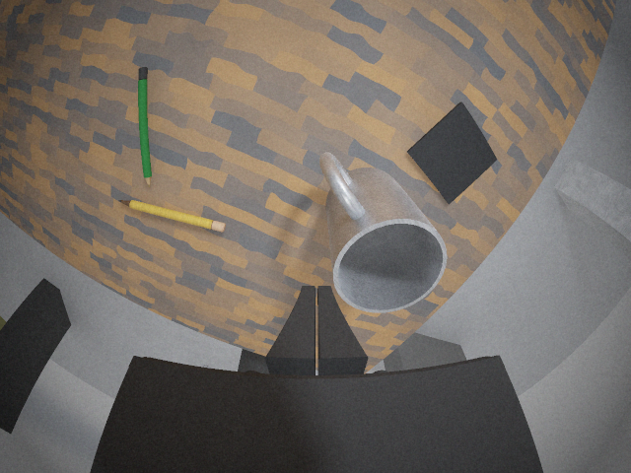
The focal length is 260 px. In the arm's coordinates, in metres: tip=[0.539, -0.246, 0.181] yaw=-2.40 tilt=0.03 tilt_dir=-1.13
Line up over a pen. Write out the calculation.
Pen: pixel (175, 215)
Going straight down, the gripper lands at: (314, 184)
Gap right in the picture ≈ -0.141 m
Gap up in the picture ≈ -0.024 m
Picture right, in the arm's axes = (cos(yaw), sin(yaw)) = (cos(-2.40), sin(-2.40)) = (-0.737, -0.675)
Picture up, in the arm's axes = (-sin(yaw), cos(yaw)) = (0.675, -0.737)
Move = gap right × picture right + gap up × picture up = -0.141 × (-0.737, -0.675) + (-0.024) × (0.675, -0.737) = (0.088, 0.113) m
New position = tip + move = (0.539, -0.246) + (0.088, 0.113) = (0.627, -0.133) m
Distance to move = √(0.088² + 0.113²) = 0.143 m
Lined up before moving (within 0.02 m)? 0.143 ≥ 0.02, so no
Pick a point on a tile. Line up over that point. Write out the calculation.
Tile: pixel (454, 153)
Going straight down, the gripper lands at: (314, 184)
Gap right in the picture ≈ 0.130 m
Gap up in the picture ≈ 0.038 m
Picture right, in the arm's axes = (cos(yaw), sin(yaw)) = (cos(-2.40), sin(-2.40)) = (-0.737, -0.675)
Picture up, in the arm's axes = (-sin(yaw), cos(yaw)) = (0.675, -0.737)
Move = gap right × picture right + gap up × picture up = 0.130 × (-0.737, -0.675) + 0.038 × (0.675, -0.737) = (-0.070, -0.116) m
New position = tip + move = (0.539, -0.246) + (-0.070, -0.116) = (0.469, -0.362) m
Distance to move = √((-0.070)² + (-0.116)²) = 0.135 m
Lined up before moving (within 0.02 m)? 0.135 ≥ 0.02, so no
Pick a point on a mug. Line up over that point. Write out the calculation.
Mug: pixel (385, 251)
Going straight down, the gripper lands at: (314, 184)
Gap right in the picture ≈ 0.064 m
Gap up in the picture ≈ -0.050 m
Picture right, in the arm's axes = (cos(yaw), sin(yaw)) = (cos(-2.40), sin(-2.40)) = (-0.737, -0.675)
Picture up, in the arm's axes = (-sin(yaw), cos(yaw)) = (0.675, -0.737)
Move = gap right × picture right + gap up × picture up = 0.064 × (-0.737, -0.675) + (-0.050) × (0.675, -0.737) = (-0.081, -0.006) m
New position = tip + move = (0.539, -0.246) + (-0.081, -0.006) = (0.458, -0.252) m
Distance to move = √((-0.081)² + (-0.006)²) = 0.081 m
Lined up before moving (within 0.02 m)? 0.081 ≥ 0.02, so no
